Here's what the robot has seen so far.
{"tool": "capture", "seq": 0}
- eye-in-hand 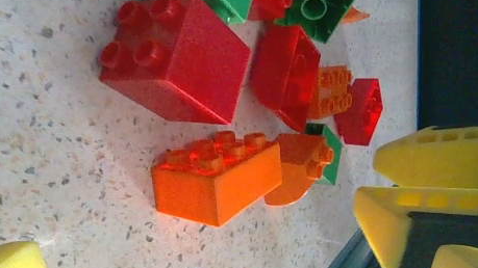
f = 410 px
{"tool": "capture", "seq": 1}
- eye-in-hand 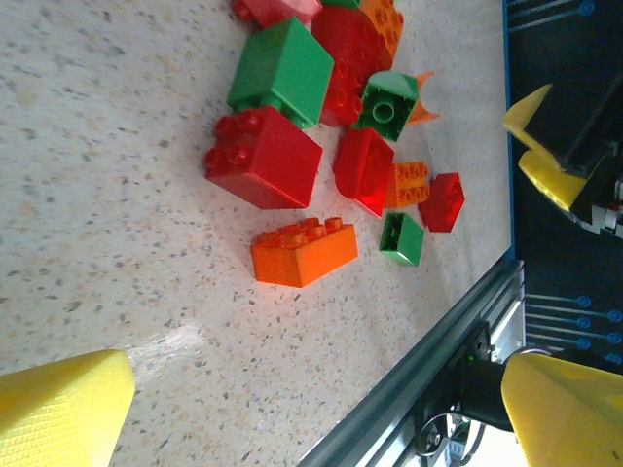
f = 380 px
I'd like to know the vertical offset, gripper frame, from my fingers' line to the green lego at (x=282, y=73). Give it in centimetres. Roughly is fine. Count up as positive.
6
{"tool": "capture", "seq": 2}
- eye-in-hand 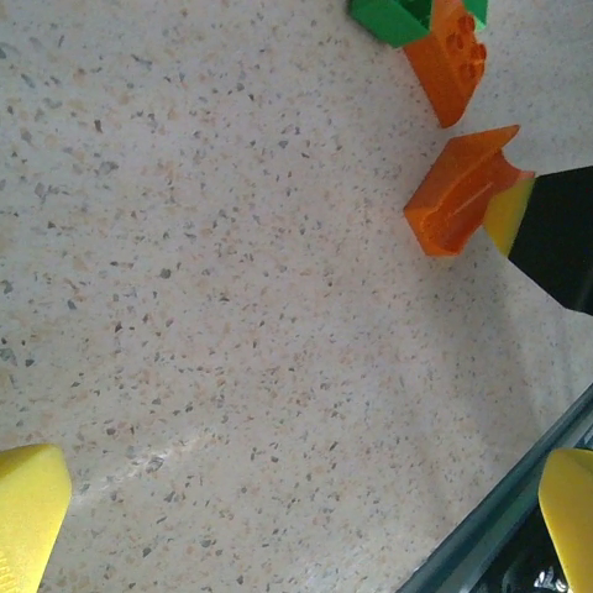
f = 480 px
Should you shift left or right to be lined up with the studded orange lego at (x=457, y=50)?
right
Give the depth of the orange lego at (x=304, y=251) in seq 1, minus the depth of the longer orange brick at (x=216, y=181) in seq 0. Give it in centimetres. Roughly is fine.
3
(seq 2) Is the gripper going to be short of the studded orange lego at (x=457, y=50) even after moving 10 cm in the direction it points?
Yes
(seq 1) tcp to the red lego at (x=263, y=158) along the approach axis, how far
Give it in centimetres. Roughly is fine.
8
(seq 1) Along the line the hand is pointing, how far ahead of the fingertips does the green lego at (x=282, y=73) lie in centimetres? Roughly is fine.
11
